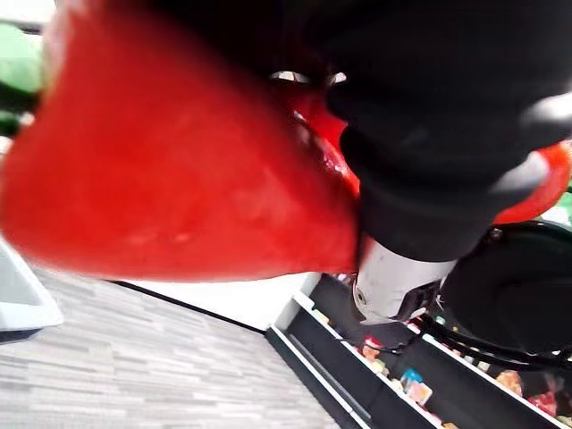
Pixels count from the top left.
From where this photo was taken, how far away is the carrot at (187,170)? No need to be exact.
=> 0.08 metres
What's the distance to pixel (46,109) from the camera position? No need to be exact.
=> 0.06 metres
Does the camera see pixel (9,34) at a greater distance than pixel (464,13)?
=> Yes
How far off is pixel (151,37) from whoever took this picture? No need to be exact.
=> 0.06 metres
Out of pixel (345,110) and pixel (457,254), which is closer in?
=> Pixel (345,110)
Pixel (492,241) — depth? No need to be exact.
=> 0.20 metres
